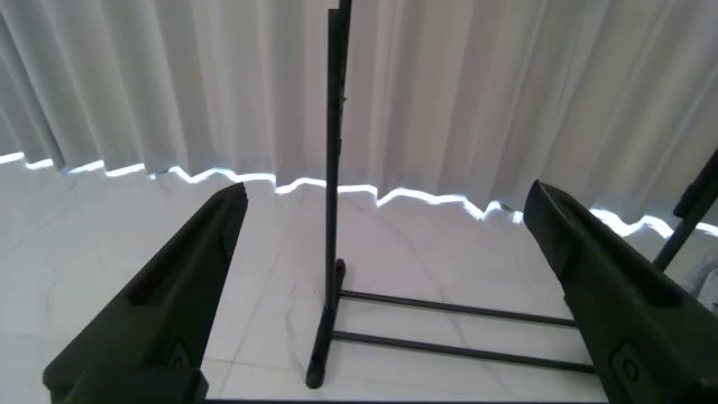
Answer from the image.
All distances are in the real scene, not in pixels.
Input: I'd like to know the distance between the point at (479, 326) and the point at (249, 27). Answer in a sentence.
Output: It comes to 1.23 m.
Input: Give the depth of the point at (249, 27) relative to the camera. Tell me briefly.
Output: Approximately 1.27 m.
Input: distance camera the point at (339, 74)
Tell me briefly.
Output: Looks like 0.63 m.
